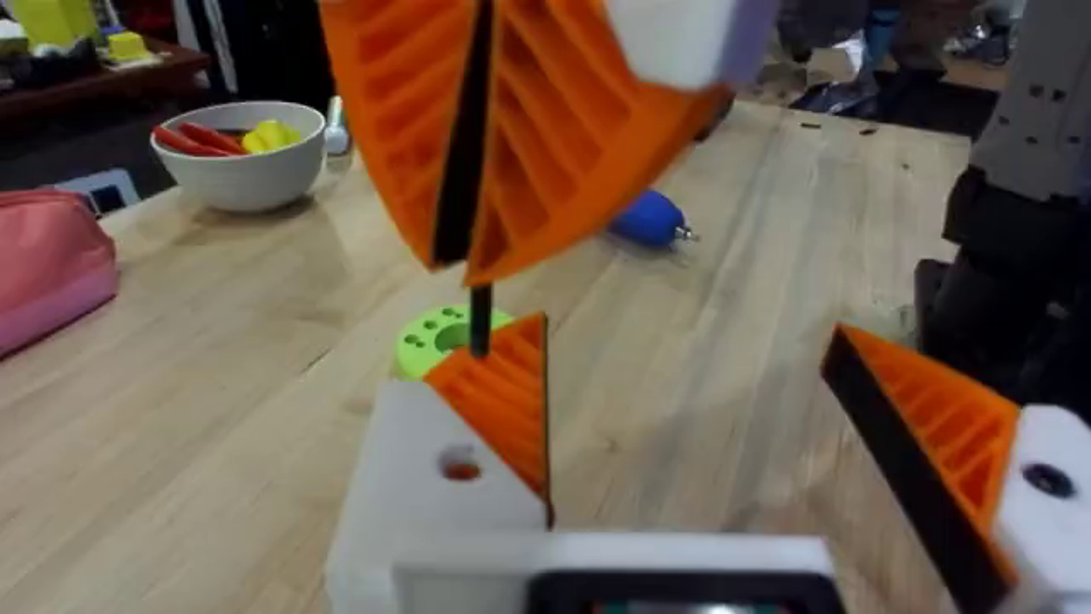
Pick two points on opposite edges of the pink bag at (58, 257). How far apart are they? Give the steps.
Physical size ≈ 10.1 cm
Edge pixels: (58, 191), (58, 326)
Apparent size = 326 - 191 = 135 px
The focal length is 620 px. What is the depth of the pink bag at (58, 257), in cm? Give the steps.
Distance from the camera = focal length × physical size / apparent size = 620 × 10.1 / 135 = 46.4 cm
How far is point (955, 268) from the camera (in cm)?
42.5
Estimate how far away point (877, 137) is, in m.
0.807
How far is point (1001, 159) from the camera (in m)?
0.363
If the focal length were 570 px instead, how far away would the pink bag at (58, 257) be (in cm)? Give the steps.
Distance from the camera = focal length × physical size / apparent size = 570 × 10.1 / 135 = 42.6 cm
